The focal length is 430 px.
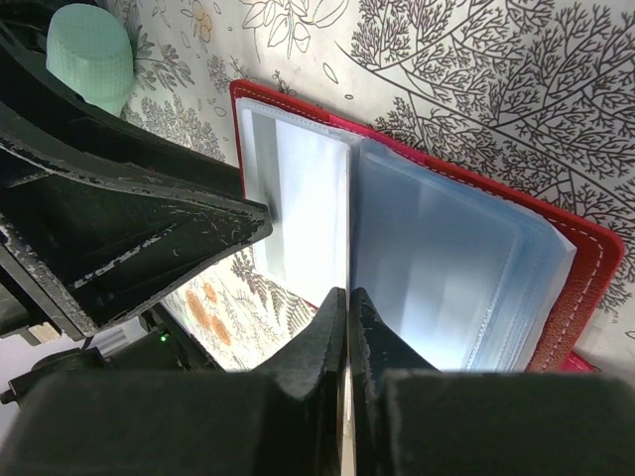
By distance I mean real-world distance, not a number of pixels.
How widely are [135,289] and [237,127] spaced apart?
0.263 feet

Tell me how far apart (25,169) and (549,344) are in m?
0.166

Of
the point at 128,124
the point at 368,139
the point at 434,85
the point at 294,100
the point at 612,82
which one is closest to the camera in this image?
the point at 612,82

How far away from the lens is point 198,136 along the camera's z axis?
0.819 ft

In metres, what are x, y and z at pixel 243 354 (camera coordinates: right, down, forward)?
(-0.058, 0.093, 0.346)

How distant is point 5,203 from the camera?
0.443 ft

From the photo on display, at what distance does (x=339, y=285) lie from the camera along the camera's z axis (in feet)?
0.605

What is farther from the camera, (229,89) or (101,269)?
(229,89)

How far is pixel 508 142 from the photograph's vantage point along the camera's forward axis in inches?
4.34

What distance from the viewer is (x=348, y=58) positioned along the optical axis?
141mm

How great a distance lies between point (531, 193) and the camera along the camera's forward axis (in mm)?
111

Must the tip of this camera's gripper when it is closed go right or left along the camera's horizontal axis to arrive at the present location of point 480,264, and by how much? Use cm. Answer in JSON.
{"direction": "right", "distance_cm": 3.6}

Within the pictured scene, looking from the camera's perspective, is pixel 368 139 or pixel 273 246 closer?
pixel 368 139

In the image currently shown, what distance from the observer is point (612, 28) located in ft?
0.274

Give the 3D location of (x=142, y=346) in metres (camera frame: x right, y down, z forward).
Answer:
(-0.176, 0.110, 0.447)

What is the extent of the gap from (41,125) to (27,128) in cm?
4.2

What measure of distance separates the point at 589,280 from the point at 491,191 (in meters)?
0.034

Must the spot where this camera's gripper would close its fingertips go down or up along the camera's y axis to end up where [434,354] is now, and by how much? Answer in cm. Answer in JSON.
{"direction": "down", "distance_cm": 2.2}

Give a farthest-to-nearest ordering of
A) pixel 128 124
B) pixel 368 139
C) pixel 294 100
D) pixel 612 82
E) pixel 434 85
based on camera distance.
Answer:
pixel 128 124 > pixel 294 100 > pixel 368 139 > pixel 434 85 > pixel 612 82

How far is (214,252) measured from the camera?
186 millimetres

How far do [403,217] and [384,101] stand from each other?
1.50 inches

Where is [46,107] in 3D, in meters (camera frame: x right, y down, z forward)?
(-0.102, -0.049, 0.170)

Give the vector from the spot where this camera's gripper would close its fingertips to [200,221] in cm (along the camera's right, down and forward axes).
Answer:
(-5.7, -2.7, 2.7)

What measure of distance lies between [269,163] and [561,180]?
115 millimetres

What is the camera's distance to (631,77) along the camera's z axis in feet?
0.276

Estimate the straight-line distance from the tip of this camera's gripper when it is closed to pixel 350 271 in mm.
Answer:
27
